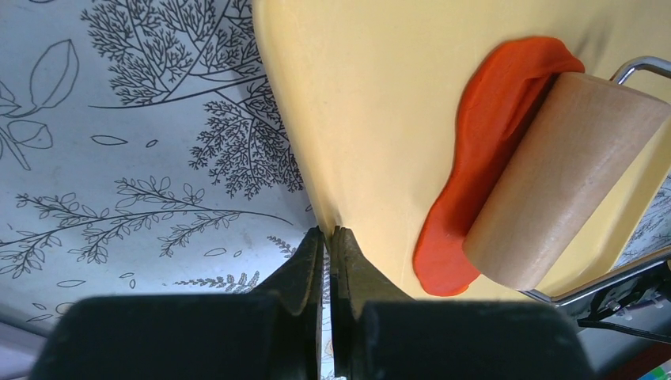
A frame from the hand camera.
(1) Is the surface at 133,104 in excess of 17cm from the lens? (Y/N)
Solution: N
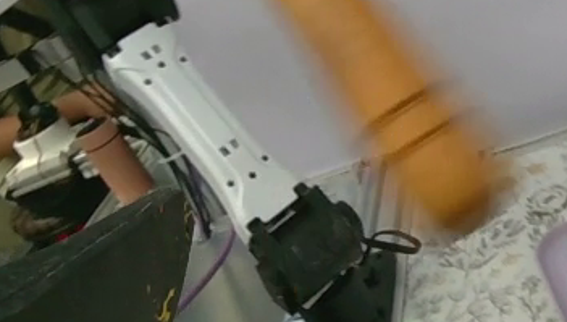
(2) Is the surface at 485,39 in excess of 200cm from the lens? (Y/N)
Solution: N
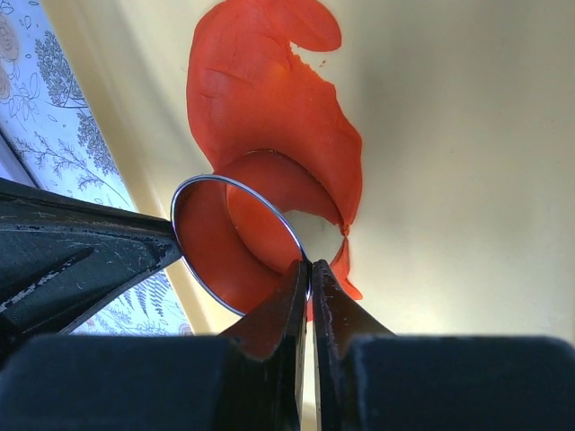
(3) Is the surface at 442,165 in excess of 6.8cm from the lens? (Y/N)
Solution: Y
